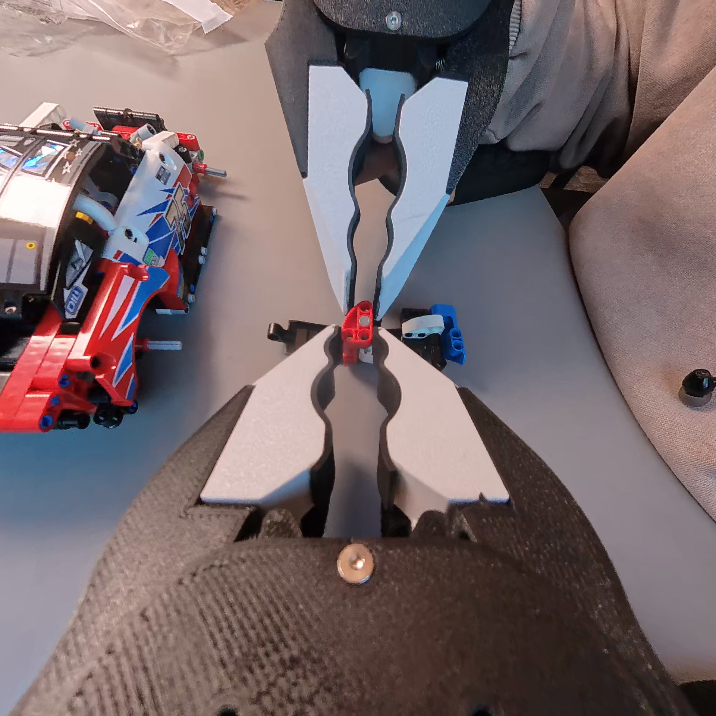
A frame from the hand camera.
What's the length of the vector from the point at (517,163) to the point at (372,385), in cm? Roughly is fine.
The distance is about 26 centimeters.

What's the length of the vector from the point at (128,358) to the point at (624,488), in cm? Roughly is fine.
The distance is about 26 centimeters.

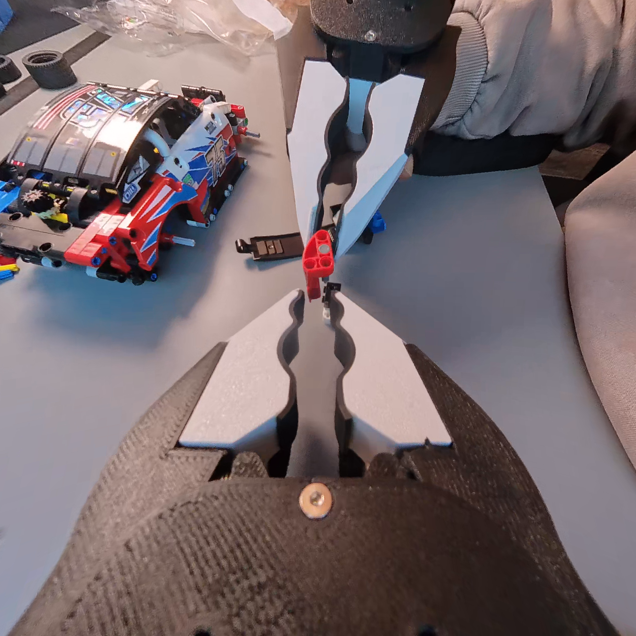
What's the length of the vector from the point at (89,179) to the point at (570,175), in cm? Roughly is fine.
The distance is about 53 centimeters.

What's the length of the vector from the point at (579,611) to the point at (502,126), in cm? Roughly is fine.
The distance is about 33 centimeters.

